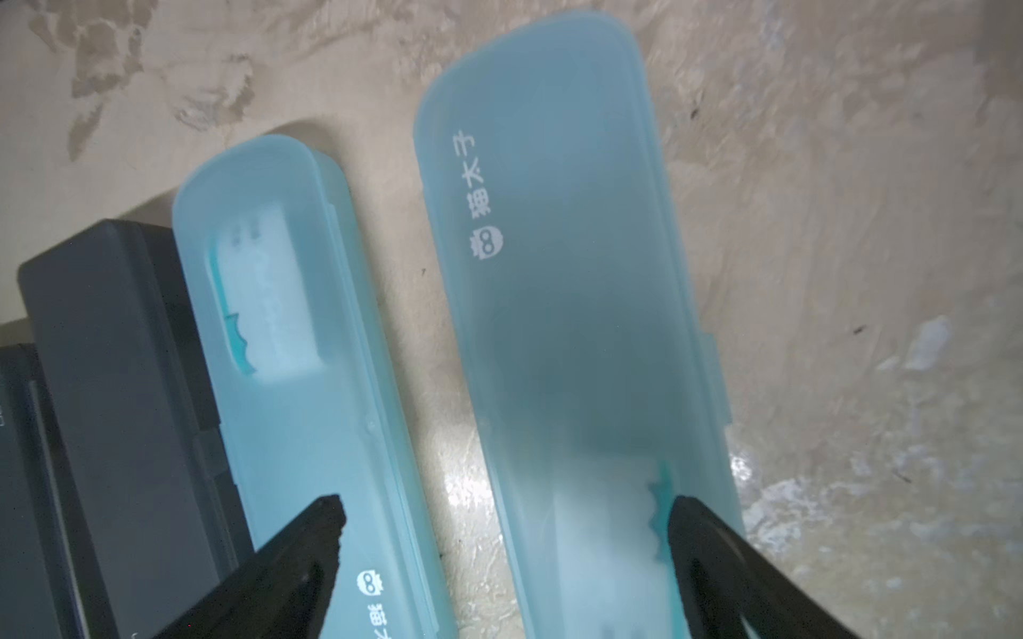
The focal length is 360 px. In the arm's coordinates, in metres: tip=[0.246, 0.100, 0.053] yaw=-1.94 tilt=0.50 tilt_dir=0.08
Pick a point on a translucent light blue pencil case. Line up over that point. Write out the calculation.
Translucent light blue pencil case: at (314, 433)
Spot straight below the gripper: (527, 475)
Offset right in the image ≈ -0.085 m
Offset up in the image ≈ 0.007 m
Image right, in the arm's axes = (cos(yaw), sin(yaw)) = (cos(-1.94), sin(-1.94)) = (-0.361, -0.933)
Image up, in the arm's axes = (-sin(yaw), cos(yaw)) = (0.933, -0.361)
Move = offset right × image right + offset up × image up = -0.085 × (-0.361, -0.933) + 0.007 × (0.933, -0.361) = (0.037, 0.077) m
Goal = tip + move = (0.246, 0.100) + (0.037, 0.077) = (0.283, 0.177) m
Distance to move = √(0.037² + 0.077²) = 0.085 m
Lined up before moving (within 0.02 m)? 0.085 ≥ 0.02, so no
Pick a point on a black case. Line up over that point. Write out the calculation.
Black case: at (104, 294)
Spot straight below the gripper: (527, 475)
Offset right in the image ≈ -0.181 m
Offset up in the image ≈ 0.058 m
Image right, in the arm's axes = (cos(yaw), sin(yaw)) = (cos(-1.94), sin(-1.94)) = (-0.361, -0.933)
Image up, in the arm's axes = (-sin(yaw), cos(yaw)) = (0.933, -0.361)
Move = offset right × image right + offset up × image up = -0.181 × (-0.361, -0.933) + 0.058 × (0.933, -0.361) = (0.119, 0.148) m
Goal = tip + move = (0.246, 0.100) + (0.119, 0.148) = (0.365, 0.248) m
Distance to move = √(0.119² + 0.148²) = 0.190 m
Lined up before moving (within 0.02 m)? 0.190 ≥ 0.02, so no
